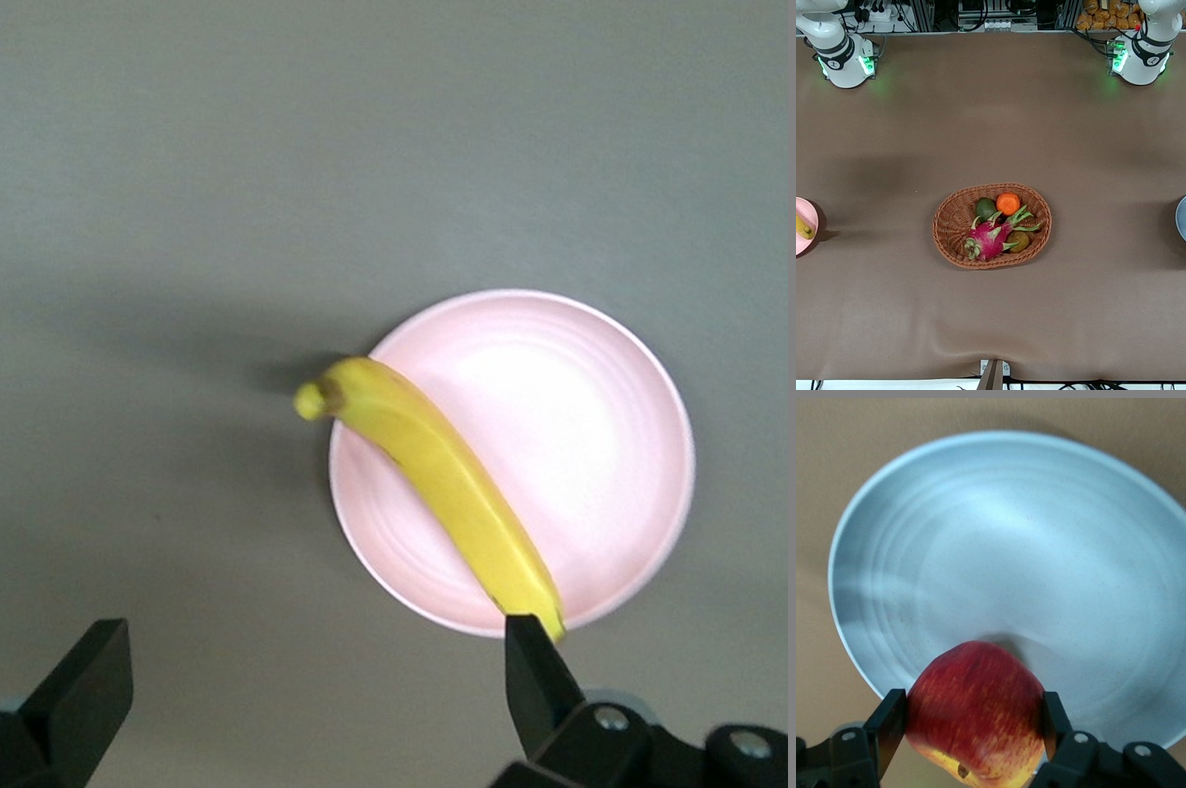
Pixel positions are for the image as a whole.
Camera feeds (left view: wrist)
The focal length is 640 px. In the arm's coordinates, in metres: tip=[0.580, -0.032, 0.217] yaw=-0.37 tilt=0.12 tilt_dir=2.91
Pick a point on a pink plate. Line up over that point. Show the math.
Pink plate: at (585, 411)
Where the gripper would land: (379, 453)
Error right in the picture ~ 0.115 m
Error up in the picture ~ 0.025 m
Picture right, in the arm's axes = (cos(yaw), sin(yaw)) = (cos(-0.37), sin(-0.37)) = (0.932, -0.362)
Picture up, in the arm's axes = (-sin(yaw), cos(yaw)) = (0.362, 0.932)
Move = error right * picture right + error up * picture up = 0.115 * (0.932, -0.362) + 0.025 * (0.362, 0.932) = (0.116, -0.018) m
Goal = tip + move = (0.580, -0.032) + (0.116, -0.018) = (0.696, -0.050) m
Length of the move = sqrt(0.116**2 + (-0.018)**2) = 0.117 m
Lined up before the move (within 0.02 m)? 0.117 >= 0.02, so no
